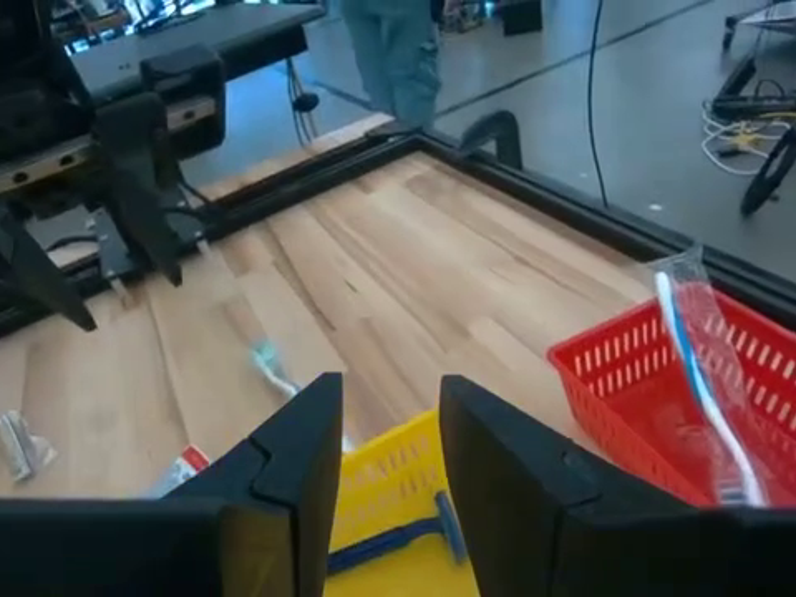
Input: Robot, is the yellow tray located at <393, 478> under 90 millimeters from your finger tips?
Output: no
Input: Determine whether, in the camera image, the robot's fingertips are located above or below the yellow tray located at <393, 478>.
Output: above
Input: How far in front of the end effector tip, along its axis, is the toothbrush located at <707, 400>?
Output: 151 millimeters
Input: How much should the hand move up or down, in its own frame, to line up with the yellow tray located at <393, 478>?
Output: 148 millimeters down
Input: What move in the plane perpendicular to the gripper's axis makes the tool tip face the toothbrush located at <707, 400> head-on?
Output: 179 millimeters right; 93 millimeters down
